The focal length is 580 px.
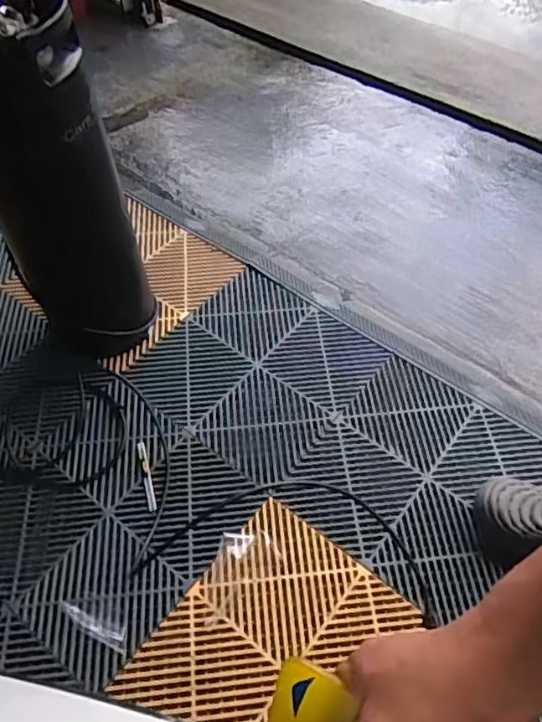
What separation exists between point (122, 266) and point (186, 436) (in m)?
0.324

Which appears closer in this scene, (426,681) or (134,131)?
(426,681)

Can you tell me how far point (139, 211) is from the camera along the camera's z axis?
1409mm

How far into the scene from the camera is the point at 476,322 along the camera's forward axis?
1242 mm

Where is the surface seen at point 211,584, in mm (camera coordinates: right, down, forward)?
(-92, 349, 908)

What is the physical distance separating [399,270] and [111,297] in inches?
25.92

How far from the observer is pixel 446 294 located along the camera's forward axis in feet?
4.240

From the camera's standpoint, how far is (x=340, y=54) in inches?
85.16

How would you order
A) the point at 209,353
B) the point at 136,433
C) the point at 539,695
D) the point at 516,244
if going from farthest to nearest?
the point at 516,244
the point at 209,353
the point at 136,433
the point at 539,695

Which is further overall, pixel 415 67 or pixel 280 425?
pixel 415 67

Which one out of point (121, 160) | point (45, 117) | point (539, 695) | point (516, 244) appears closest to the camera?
point (539, 695)

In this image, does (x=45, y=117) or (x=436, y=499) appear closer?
(x=45, y=117)

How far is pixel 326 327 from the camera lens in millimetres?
1198

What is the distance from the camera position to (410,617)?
871 millimetres

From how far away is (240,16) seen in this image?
7.914ft

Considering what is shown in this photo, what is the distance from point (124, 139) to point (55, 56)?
0.930 metres

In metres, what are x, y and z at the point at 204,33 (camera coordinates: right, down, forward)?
(-0.260, -1.297, 2.283)

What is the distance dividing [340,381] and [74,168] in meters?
0.596

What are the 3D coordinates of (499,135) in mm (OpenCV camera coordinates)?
(694, -685, 1728)

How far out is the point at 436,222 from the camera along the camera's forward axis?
1.454m

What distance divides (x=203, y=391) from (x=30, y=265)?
376 mm

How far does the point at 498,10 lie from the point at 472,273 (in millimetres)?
1564

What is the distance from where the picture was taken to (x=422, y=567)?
913 mm
